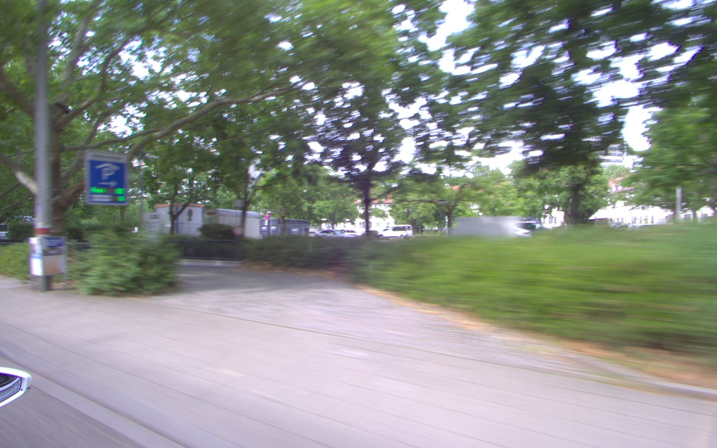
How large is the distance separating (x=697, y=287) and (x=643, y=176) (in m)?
23.6

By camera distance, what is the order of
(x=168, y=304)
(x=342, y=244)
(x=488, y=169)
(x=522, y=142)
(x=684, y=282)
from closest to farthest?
(x=684, y=282), (x=168, y=304), (x=522, y=142), (x=342, y=244), (x=488, y=169)

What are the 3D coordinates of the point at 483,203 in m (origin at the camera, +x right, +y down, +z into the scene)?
(9.70, -1.53, 28.79)

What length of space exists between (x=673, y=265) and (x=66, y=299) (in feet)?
34.0

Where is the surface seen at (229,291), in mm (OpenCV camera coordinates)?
(-3153, 1585, 8998)

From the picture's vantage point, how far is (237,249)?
17914 millimetres

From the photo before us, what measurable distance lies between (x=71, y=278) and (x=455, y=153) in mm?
15461

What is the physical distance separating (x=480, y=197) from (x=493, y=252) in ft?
73.6

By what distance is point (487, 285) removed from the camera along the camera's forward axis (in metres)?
5.57

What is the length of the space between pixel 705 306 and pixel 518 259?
2164 millimetres

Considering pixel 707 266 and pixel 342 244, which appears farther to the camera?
pixel 342 244

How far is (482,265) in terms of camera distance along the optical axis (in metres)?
6.30

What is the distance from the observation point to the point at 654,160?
21.5 metres

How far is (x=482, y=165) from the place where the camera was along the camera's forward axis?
2655cm

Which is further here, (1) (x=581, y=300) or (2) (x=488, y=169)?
(2) (x=488, y=169)

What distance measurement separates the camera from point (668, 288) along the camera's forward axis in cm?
391

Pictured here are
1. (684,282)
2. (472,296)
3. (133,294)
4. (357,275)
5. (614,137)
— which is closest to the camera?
(684,282)

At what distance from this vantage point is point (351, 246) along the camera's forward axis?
12094 millimetres

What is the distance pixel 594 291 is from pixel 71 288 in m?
10.9

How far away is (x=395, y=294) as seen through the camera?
7.90 meters

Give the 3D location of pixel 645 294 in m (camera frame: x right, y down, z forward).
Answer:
(3.05, 0.73, 3.92)

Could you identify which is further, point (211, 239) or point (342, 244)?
point (211, 239)

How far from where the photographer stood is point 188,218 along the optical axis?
98.6 feet
